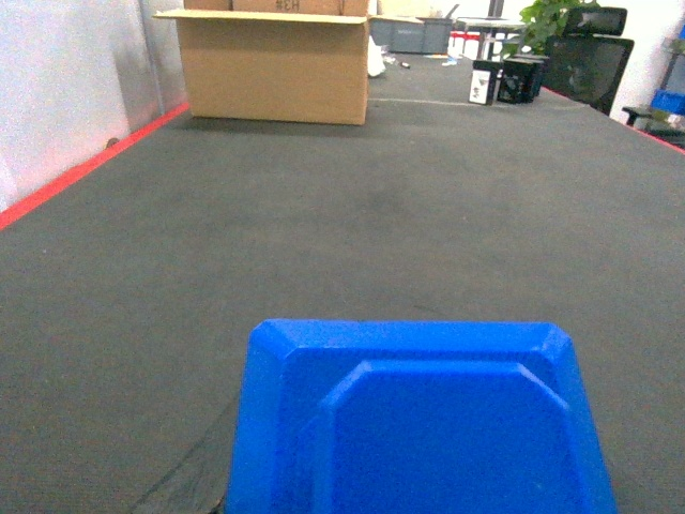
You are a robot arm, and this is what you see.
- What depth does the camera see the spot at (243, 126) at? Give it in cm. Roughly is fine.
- About 107 cm
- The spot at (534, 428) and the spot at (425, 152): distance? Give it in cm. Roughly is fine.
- About 94 cm
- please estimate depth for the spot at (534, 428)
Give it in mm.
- About 64 mm
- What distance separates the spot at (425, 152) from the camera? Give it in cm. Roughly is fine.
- About 95 cm
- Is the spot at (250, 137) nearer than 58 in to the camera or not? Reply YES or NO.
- YES
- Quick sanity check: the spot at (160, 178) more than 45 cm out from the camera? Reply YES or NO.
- YES
